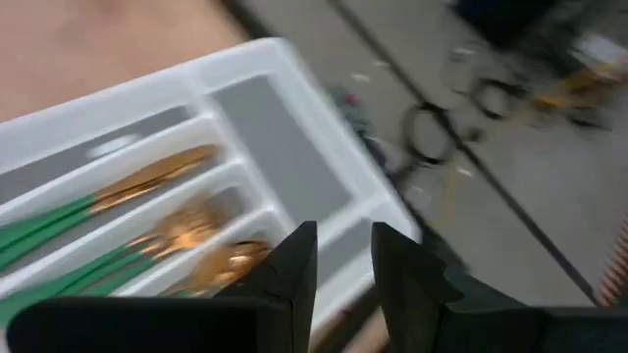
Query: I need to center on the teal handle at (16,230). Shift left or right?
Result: Hmm, left.
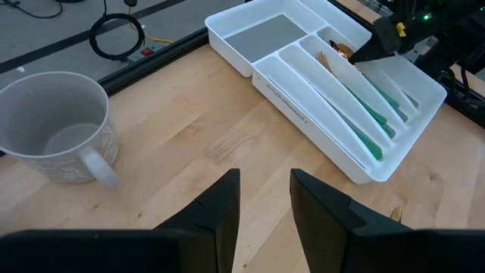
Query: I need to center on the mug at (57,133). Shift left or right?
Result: Hmm, left.
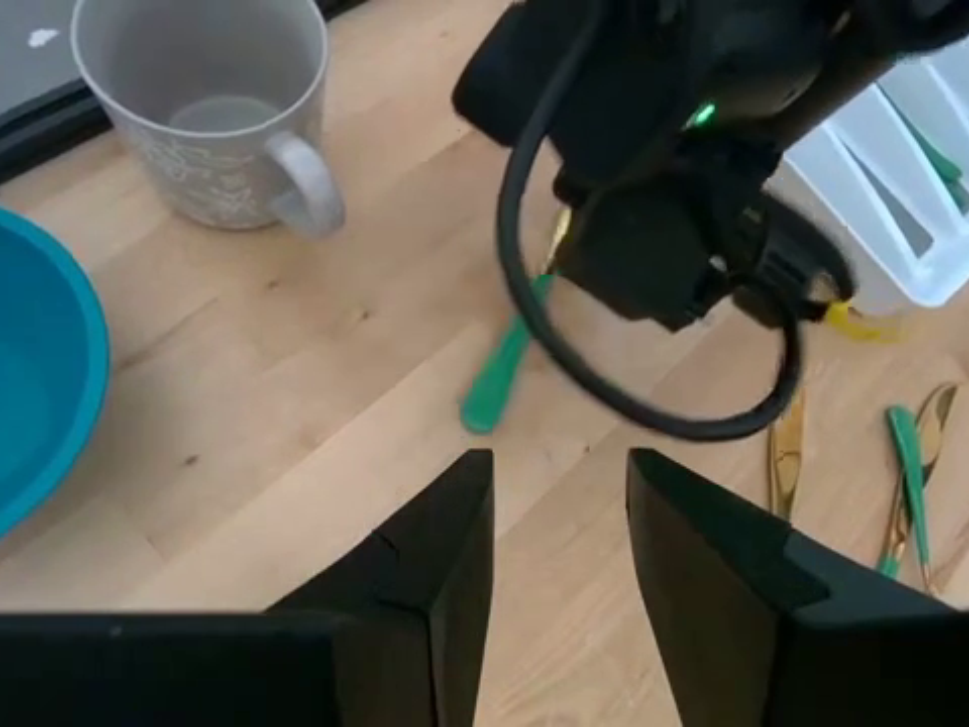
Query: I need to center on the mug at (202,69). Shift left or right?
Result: Hmm, left.
